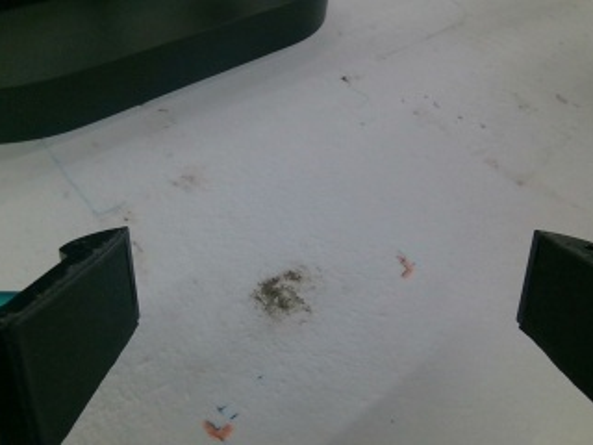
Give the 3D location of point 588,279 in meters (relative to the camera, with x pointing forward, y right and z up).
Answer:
(0.079, 0.056, -0.011)

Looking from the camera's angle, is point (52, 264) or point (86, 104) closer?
point (52, 264)

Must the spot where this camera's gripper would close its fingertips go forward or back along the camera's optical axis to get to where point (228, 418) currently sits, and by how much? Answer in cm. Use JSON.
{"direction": "forward", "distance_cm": 2.0}

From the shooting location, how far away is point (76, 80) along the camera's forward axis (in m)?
0.189

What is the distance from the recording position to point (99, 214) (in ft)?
0.578

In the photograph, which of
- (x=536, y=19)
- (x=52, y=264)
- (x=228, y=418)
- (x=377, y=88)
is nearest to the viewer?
(x=228, y=418)

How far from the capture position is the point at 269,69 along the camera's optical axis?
256 mm

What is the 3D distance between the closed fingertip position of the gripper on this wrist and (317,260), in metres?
0.061

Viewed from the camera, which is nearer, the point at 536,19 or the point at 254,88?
the point at 254,88

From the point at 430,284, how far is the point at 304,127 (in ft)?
0.359

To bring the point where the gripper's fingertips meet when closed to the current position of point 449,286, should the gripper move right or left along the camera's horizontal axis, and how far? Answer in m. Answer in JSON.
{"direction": "right", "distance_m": 0.058}

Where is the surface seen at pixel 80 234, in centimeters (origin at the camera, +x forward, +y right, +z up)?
(16.9, -9.2, -0.5)

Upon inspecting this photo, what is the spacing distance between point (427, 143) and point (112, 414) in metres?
0.198

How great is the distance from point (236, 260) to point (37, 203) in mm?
94

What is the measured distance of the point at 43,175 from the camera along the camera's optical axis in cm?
18.5

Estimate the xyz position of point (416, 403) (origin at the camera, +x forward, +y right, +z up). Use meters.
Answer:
(0.143, 0.042, -0.064)

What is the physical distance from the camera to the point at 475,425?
0.141m

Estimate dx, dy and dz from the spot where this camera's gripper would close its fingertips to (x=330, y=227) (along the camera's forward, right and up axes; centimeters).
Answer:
(7.2, 0.9, 0.5)

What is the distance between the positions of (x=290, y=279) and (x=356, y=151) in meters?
0.088

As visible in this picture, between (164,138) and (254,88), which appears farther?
(254,88)

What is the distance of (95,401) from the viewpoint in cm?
13.2

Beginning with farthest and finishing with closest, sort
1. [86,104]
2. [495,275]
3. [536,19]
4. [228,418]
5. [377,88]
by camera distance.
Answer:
[536,19] → [377,88] → [86,104] → [495,275] → [228,418]

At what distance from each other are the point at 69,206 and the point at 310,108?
13.8cm

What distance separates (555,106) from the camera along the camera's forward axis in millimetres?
265

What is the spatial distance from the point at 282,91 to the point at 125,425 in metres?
0.191

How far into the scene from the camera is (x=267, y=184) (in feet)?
0.648

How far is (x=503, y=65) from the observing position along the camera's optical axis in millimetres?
290
